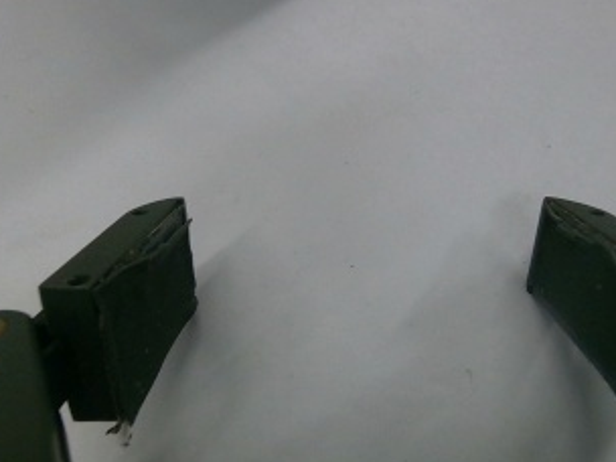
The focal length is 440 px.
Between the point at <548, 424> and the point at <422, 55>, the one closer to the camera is the point at <548, 424>.
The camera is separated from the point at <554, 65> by thirteen centimetres.
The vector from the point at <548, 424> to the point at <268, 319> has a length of six centimetres.
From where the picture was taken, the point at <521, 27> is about fourteen centimetres away.
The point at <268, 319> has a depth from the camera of ten centimetres.
